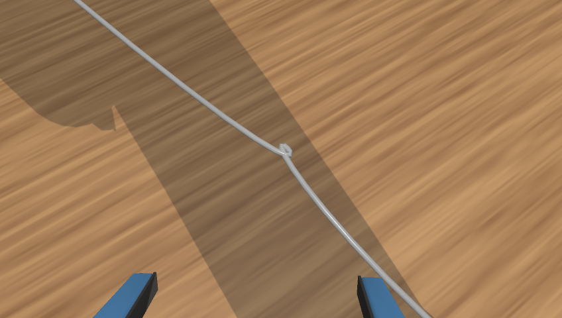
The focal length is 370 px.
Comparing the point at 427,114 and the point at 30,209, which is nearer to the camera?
the point at 30,209

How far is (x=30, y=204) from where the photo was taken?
0.183 m

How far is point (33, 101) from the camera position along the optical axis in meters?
0.204

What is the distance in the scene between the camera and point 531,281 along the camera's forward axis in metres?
0.180

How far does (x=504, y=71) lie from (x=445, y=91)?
4.3 cm

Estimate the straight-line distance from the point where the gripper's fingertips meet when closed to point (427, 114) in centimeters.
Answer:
14.7

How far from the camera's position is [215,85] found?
214 mm

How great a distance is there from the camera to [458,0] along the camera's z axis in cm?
24.9

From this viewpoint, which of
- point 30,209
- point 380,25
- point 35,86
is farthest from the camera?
point 380,25

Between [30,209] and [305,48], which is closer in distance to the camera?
[30,209]

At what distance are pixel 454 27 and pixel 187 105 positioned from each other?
17.7 centimetres

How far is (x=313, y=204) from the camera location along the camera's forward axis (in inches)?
7.47

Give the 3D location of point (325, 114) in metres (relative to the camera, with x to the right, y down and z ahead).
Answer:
(0.025, -0.025, 0.210)

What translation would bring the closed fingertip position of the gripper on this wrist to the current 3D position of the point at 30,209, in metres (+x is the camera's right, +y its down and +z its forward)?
(-0.115, -0.016, 0.060)

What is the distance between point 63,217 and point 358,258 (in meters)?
0.146

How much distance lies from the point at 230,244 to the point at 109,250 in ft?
0.188

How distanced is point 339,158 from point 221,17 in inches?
4.62

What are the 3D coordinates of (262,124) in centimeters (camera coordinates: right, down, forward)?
(-1.0, -1.9, 20.6)

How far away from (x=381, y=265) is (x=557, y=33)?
19.8 cm

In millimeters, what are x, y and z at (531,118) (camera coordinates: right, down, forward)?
(146, -23, 216)

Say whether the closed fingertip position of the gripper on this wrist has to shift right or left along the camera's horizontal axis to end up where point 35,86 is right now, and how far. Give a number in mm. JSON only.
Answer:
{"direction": "left", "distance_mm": 130}

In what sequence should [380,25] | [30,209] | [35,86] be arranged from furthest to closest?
1. [380,25]
2. [35,86]
3. [30,209]

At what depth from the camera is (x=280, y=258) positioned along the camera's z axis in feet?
0.586

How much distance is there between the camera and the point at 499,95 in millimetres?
221

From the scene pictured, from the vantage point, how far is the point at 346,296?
17.4 centimetres
